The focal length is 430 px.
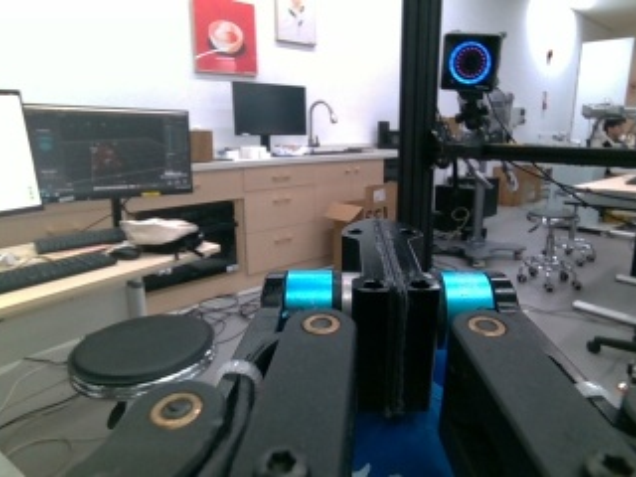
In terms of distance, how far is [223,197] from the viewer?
104.45 inches

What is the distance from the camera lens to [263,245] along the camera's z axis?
2.885 m

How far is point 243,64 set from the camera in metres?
3.099

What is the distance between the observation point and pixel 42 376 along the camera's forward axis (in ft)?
6.296

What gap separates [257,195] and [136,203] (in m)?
0.757

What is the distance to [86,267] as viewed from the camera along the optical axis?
1.303 meters

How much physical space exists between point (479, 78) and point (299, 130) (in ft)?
8.177

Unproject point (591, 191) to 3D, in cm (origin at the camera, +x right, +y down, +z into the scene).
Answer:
(109.8, -18.8, 167.8)

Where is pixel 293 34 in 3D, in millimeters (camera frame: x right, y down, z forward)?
(-187, -1554, 3292)

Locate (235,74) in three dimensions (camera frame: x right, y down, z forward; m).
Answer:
(-0.580, -1.160, 3.072)

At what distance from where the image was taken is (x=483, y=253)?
335.1cm

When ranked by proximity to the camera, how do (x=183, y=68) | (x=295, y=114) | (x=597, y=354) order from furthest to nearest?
1. (x=295, y=114)
2. (x=183, y=68)
3. (x=597, y=354)

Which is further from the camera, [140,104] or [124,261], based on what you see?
[140,104]

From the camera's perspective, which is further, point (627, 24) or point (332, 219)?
point (627, 24)

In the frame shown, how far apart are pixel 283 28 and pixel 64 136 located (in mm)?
2214

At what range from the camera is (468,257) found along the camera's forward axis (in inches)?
131.31

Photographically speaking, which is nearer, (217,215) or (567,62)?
(217,215)

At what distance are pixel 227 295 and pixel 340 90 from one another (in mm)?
2007

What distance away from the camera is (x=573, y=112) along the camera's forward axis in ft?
17.273

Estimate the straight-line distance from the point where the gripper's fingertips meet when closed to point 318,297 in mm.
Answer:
29

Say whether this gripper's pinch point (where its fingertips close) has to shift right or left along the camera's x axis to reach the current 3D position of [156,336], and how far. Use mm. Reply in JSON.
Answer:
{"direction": "left", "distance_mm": 398}

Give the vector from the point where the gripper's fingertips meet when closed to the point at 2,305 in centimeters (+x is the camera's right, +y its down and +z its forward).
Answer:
(-77.4, 15.4, 95.3)

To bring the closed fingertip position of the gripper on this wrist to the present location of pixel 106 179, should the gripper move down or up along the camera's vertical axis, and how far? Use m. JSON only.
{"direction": "up", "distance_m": 0.218}

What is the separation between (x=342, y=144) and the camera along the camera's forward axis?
374.7cm

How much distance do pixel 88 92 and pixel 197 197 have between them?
852 millimetres

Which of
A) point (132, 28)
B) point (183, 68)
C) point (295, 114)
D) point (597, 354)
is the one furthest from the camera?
point (295, 114)

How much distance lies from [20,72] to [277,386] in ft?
9.338
